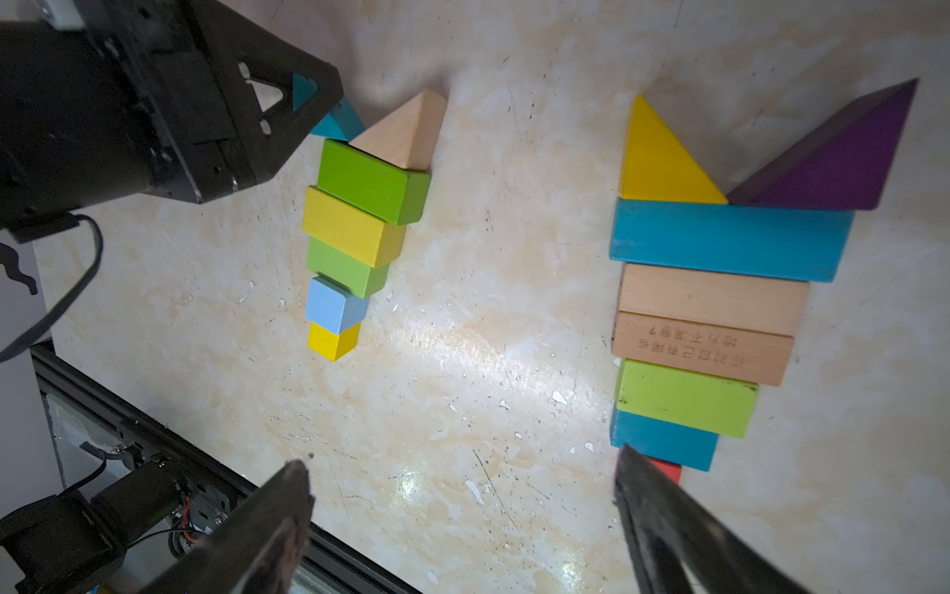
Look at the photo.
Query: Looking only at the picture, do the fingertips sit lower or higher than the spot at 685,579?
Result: Higher
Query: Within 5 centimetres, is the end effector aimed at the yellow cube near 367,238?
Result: No
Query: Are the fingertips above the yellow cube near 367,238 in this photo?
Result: No
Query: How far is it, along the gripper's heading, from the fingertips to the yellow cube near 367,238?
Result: 13.3 centimetres
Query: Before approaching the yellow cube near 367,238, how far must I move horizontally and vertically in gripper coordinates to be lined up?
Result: 6.2 centimetres left / 2.2 centimetres up
